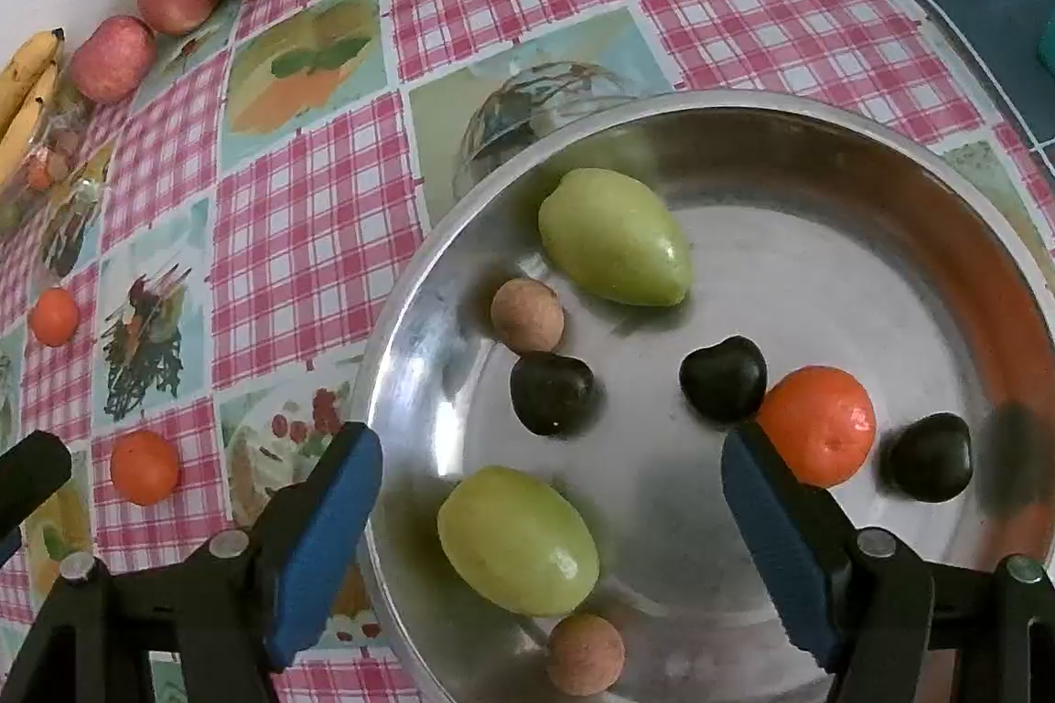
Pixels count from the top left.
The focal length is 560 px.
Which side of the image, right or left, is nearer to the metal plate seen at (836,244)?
Right.

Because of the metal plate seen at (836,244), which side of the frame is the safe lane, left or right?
Left.

